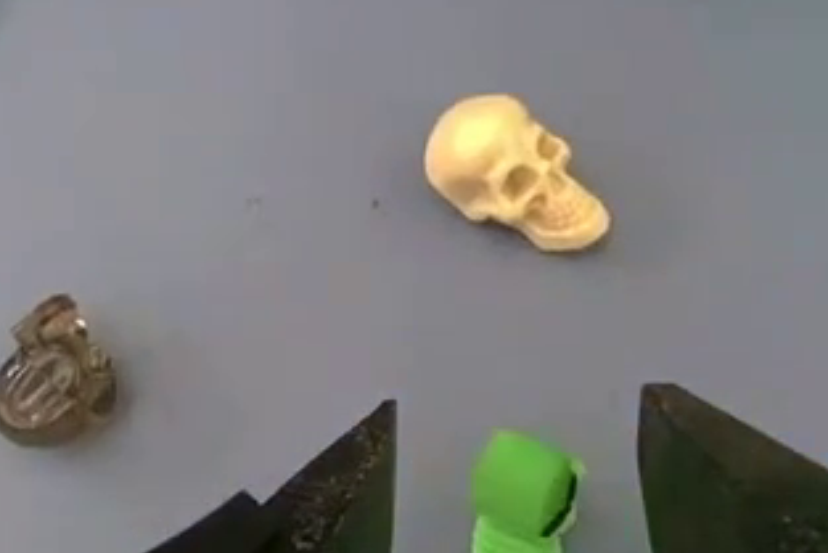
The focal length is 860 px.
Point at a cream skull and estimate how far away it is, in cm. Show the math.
Location: (498, 157)
Opposite edges: (442, 115), (591, 245)
Size in the image = sqrt((591 - 442)^2 + (245 - 115)^2) = 198 px
Real size ≈ 3.4 cm
Distance = focal length * real size / size in the image = 860 * 3.4 / 198 = 14.8 cm
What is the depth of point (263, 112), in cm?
17.4
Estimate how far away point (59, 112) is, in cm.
18.2
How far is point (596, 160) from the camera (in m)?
0.158
